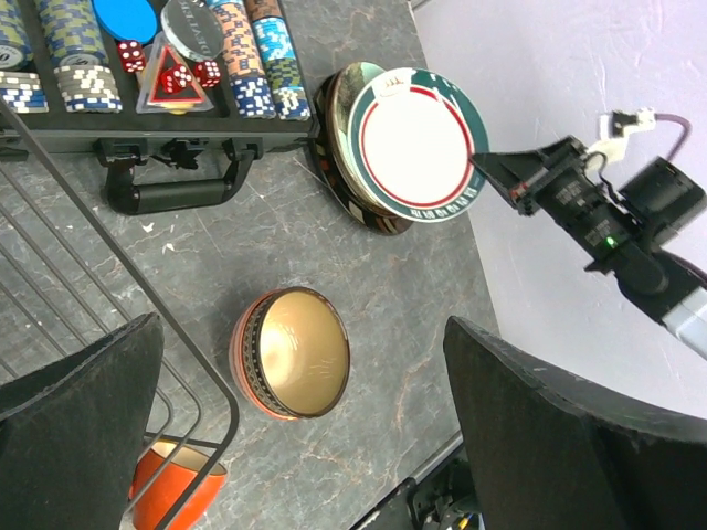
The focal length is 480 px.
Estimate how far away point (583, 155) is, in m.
0.546
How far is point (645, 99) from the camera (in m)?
0.677
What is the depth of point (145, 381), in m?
0.130
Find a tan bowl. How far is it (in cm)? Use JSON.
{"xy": [288, 348], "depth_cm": 45.7}
